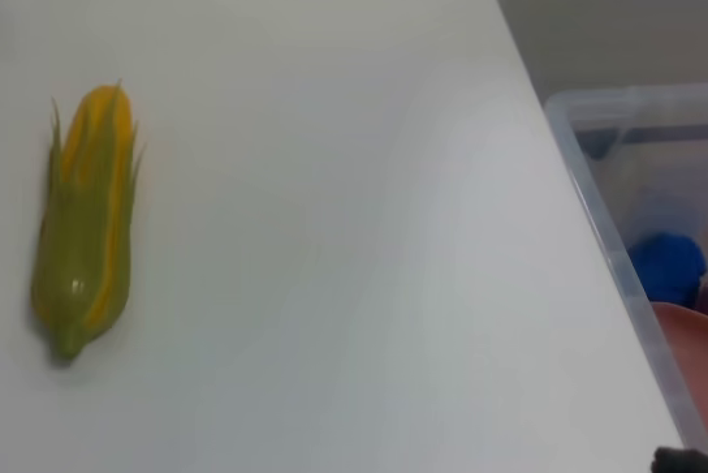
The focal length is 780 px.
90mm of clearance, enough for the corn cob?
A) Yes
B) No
A
